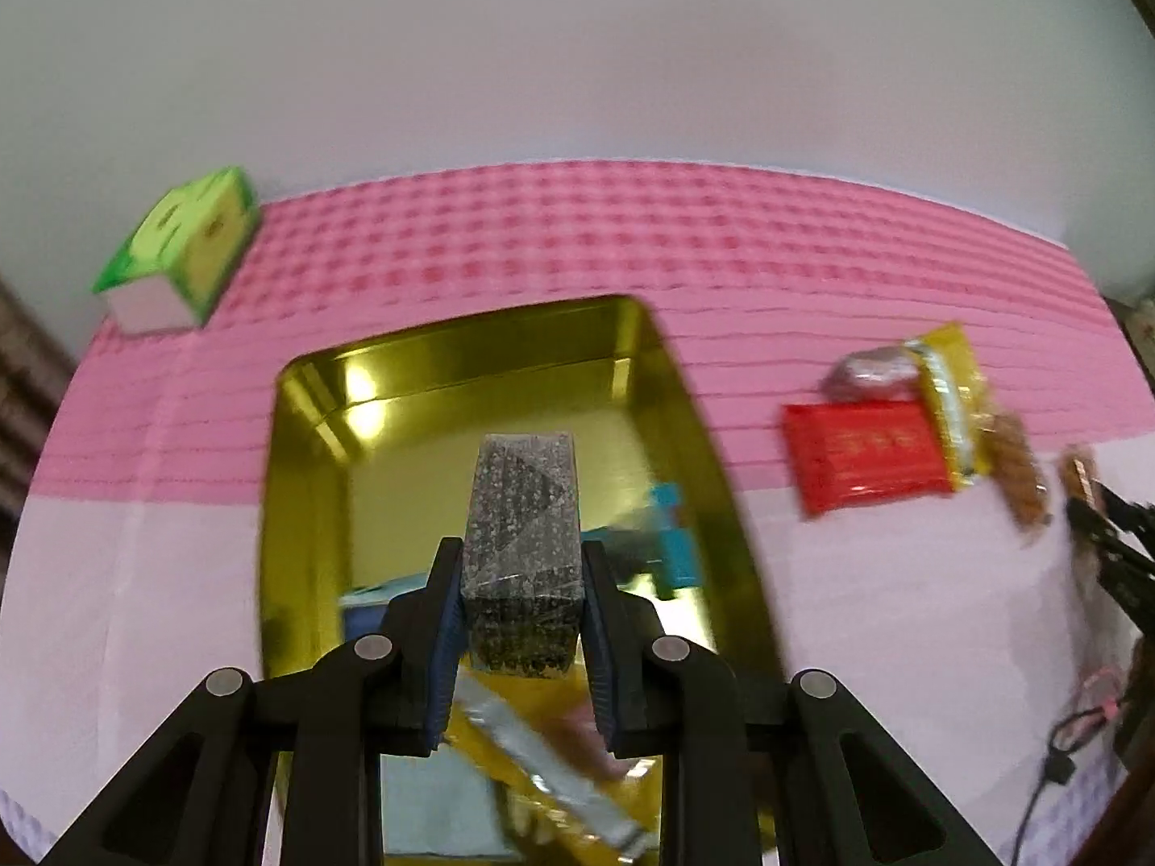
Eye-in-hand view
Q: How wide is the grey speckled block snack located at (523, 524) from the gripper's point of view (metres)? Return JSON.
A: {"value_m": 0.026}
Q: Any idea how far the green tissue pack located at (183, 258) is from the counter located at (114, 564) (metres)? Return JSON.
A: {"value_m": 0.205}
